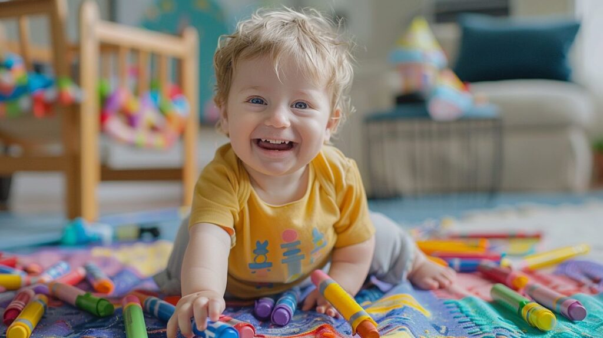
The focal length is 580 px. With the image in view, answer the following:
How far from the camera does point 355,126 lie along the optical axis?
10.1 ft

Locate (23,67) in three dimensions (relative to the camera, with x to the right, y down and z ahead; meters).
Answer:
(-0.92, -0.34, 1.92)

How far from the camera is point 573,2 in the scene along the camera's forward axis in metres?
3.78

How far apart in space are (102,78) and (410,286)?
6.64ft

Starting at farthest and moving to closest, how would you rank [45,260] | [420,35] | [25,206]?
[25,206], [420,35], [45,260]

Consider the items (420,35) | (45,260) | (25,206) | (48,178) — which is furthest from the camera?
(48,178)

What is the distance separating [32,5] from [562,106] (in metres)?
2.22

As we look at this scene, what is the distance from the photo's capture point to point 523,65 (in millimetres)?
3021

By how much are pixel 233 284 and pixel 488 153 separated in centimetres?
222

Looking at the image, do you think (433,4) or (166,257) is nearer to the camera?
(166,257)

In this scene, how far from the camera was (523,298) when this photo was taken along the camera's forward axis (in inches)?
30.9

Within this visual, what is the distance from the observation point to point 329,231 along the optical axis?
83cm

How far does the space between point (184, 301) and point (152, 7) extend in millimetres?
3461

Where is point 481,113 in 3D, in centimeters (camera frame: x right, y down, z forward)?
(75, -23, 238)

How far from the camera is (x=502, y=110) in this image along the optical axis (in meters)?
2.70

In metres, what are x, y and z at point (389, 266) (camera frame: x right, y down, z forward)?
(0.14, 0.16, 0.95)

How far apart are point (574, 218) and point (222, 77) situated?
4.75 feet

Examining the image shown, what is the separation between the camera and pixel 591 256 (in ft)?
4.02

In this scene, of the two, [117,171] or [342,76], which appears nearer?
[342,76]

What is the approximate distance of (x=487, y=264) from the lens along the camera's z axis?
1045mm

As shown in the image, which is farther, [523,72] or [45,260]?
[523,72]

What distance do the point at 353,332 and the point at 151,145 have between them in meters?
1.72

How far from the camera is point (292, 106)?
0.74 m
